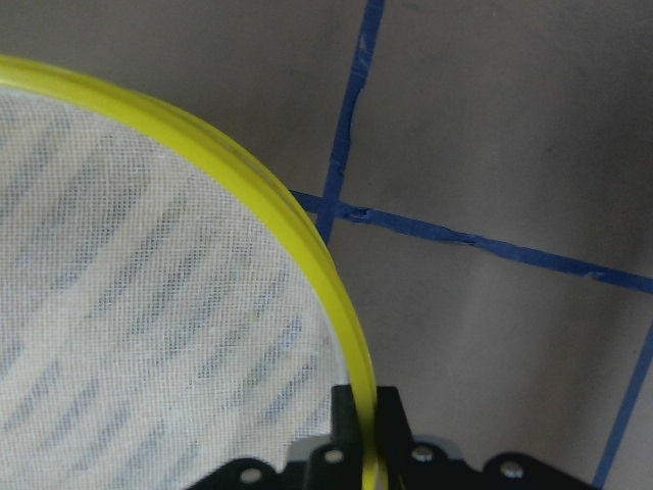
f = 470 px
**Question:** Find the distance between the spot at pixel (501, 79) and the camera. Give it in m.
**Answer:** 0.274 metres

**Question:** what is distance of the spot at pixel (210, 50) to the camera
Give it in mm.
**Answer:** 253 millimetres

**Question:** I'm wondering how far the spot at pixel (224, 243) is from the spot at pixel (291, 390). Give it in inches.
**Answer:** 2.3 inches

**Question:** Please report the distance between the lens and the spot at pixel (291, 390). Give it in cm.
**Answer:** 17.1 centimetres

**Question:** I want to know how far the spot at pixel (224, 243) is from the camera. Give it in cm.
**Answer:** 16.0 centimetres

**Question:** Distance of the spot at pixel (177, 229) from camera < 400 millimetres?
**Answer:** yes

